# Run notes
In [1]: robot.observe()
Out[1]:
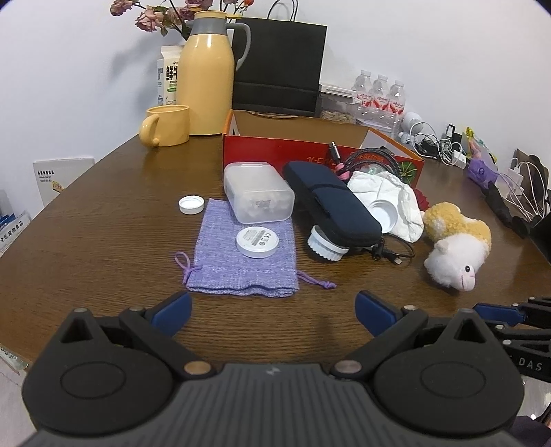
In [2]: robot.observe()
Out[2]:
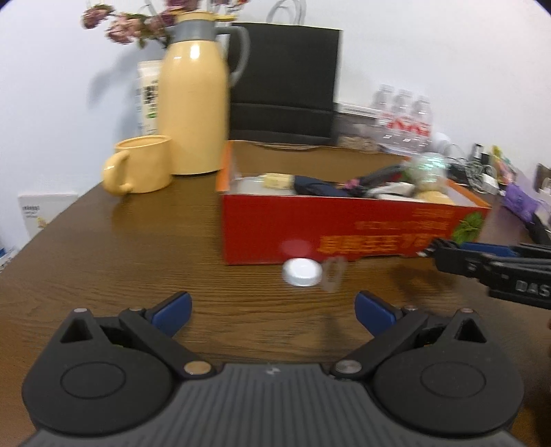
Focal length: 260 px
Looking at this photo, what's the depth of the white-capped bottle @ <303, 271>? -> 8.6 inches
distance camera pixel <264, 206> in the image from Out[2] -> 7.9 inches
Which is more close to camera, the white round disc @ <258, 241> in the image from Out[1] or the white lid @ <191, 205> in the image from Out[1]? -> the white round disc
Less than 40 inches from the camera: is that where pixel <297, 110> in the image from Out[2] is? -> yes
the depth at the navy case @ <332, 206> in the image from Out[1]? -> 9.7 inches
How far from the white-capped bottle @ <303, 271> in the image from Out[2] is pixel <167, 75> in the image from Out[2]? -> 15.3 inches
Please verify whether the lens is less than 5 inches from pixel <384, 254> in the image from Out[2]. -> no
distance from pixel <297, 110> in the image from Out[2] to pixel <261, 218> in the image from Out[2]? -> 16.3 inches
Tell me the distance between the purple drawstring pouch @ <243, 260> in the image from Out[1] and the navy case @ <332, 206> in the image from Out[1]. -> 3.9 inches
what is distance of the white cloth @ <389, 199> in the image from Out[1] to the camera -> 12.1 inches
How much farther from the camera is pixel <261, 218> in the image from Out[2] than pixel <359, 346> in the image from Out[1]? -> 1.4 inches
